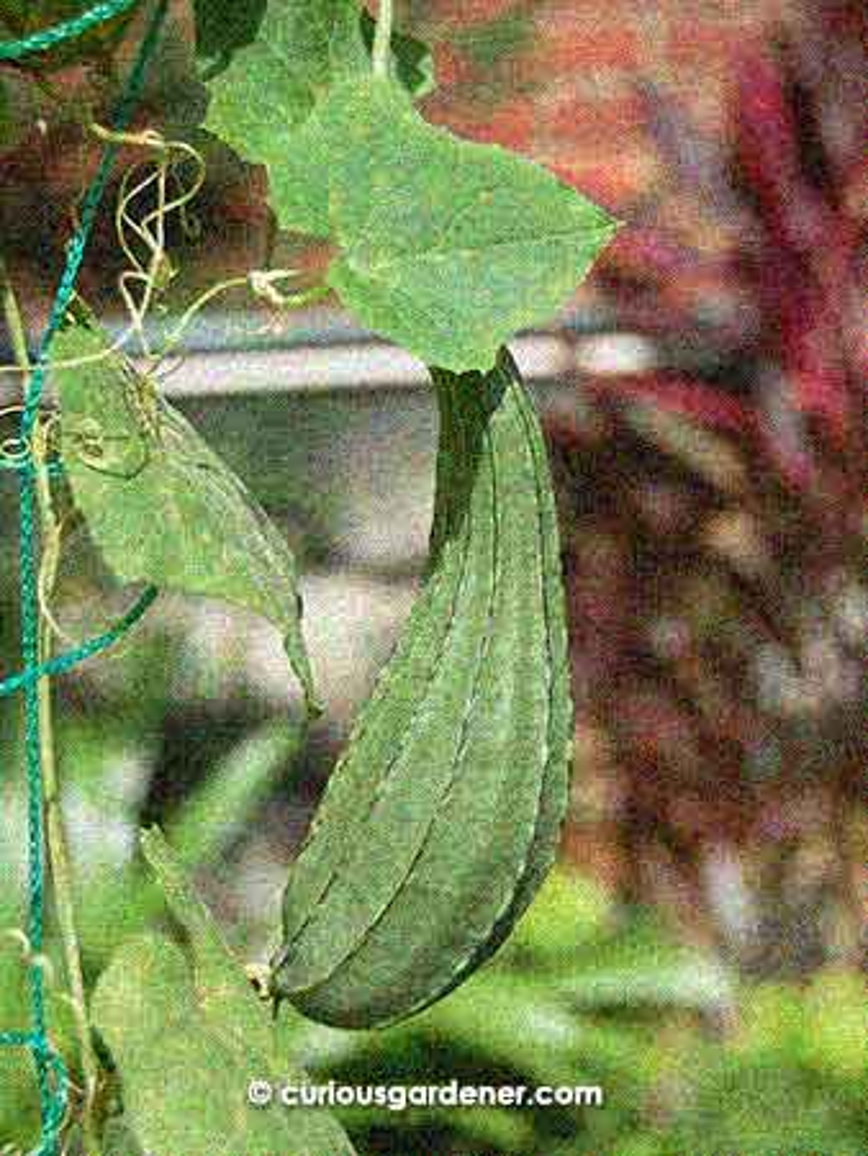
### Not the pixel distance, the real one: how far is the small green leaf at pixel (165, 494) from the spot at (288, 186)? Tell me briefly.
Approximately 9.4 centimetres.

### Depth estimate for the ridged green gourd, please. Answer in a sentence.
Its depth is about 90.5 centimetres.

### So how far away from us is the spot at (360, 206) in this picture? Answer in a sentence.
It's 84.1 centimetres away.

